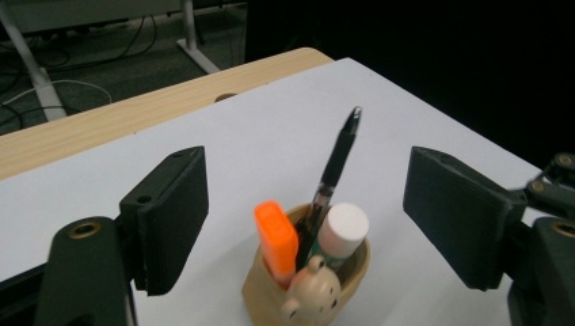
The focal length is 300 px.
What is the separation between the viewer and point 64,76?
145.2 cm

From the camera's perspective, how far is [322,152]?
367 mm

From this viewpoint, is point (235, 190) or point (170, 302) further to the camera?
point (235, 190)

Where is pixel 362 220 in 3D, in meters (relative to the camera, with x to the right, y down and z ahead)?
(0.045, 0.034, 0.177)

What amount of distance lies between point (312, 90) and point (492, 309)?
0.34 meters

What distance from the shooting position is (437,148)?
1.322ft

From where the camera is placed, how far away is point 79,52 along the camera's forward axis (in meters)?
1.59

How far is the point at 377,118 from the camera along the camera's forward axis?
430 mm

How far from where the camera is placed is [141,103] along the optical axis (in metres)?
0.42

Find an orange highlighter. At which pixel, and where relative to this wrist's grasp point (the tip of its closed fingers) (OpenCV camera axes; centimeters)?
(274,238), offset (-1.6, 3.5, 3.3)

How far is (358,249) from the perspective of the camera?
0.673 feet

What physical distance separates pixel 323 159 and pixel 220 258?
0.17m

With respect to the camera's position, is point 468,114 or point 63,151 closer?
point 63,151

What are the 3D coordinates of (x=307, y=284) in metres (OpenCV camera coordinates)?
(0.010, 0.063, 0.152)

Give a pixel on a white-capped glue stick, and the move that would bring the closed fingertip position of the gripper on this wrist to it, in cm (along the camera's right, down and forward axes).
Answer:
(343, 227), offset (2.3, 3.5, 6.0)

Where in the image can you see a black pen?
(338,159)

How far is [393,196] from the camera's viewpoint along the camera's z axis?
33.3cm

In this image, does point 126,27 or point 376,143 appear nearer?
point 376,143

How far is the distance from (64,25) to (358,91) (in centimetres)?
142.2

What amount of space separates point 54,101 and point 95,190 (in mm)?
1352
